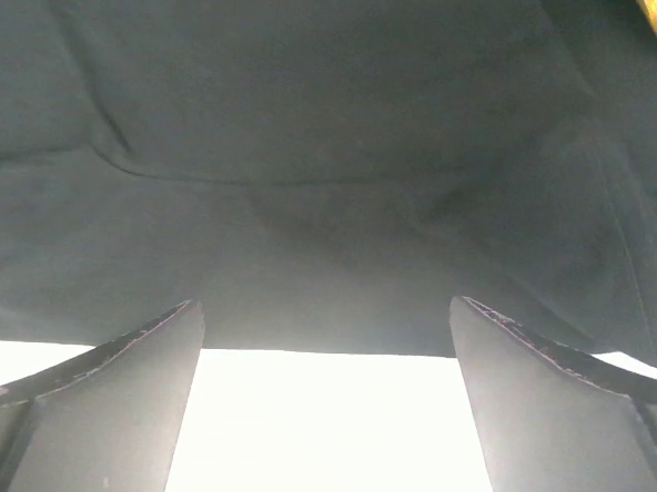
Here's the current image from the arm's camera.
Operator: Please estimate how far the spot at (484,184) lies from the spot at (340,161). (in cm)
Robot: 6.0 cm.
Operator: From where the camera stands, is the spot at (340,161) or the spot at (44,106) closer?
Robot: The spot at (340,161).
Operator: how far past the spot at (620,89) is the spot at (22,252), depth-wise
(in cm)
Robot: 11.9 cm.
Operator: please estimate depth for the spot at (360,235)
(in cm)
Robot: 19.4 cm.
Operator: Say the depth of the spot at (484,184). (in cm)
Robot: 17.2 cm.
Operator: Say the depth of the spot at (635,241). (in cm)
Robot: 16.0 cm.
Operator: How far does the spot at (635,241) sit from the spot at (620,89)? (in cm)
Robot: 5.5 cm.
